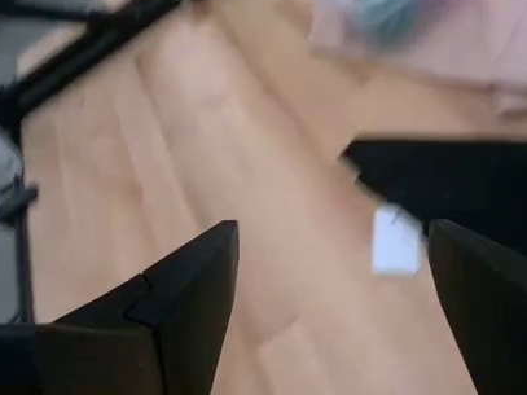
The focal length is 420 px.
The distance from the fingertips to the small white tag at 398,228 is 0.24 metres.
